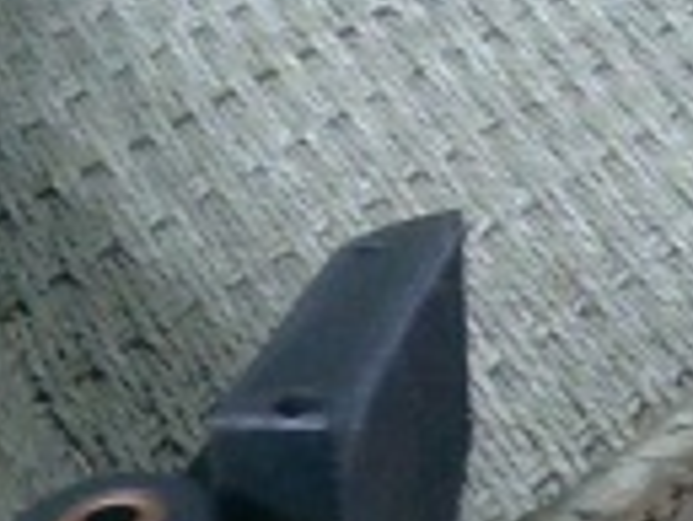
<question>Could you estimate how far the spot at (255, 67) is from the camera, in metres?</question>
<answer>about 0.290 metres</answer>
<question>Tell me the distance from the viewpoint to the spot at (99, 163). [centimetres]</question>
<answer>about 28.1 centimetres</answer>
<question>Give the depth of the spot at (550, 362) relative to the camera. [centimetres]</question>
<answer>about 22.5 centimetres</answer>
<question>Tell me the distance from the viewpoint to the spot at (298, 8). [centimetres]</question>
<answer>about 29.9 centimetres</answer>
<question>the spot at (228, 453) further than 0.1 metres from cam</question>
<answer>nope</answer>
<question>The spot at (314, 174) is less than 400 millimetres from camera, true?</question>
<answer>yep</answer>
